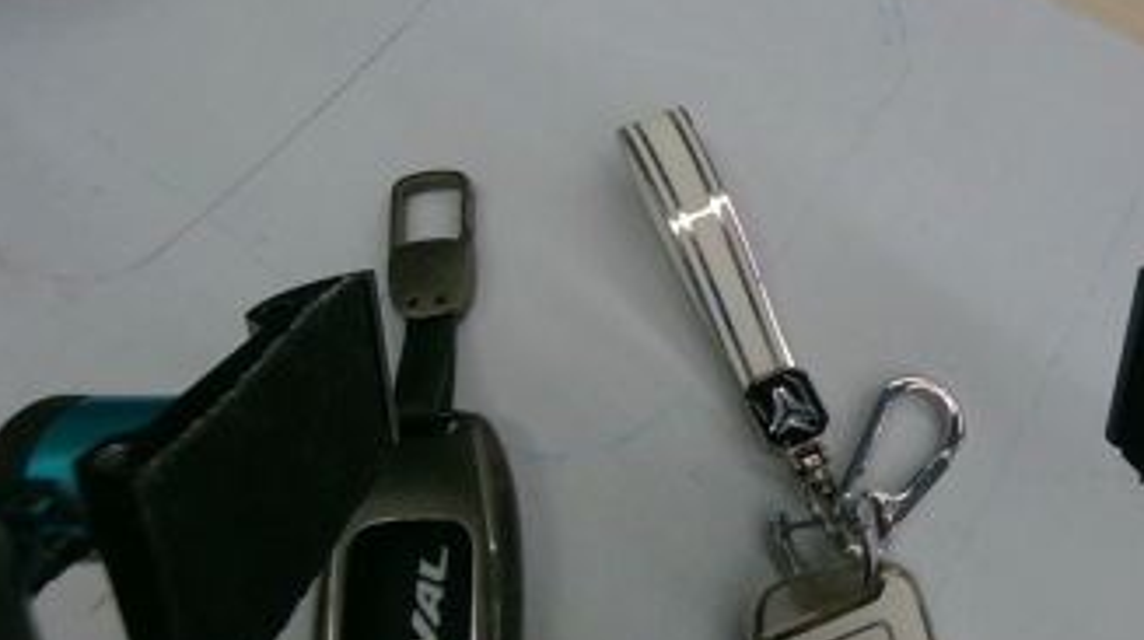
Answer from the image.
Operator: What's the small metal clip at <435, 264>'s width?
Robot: I'd estimate 0.019 m.
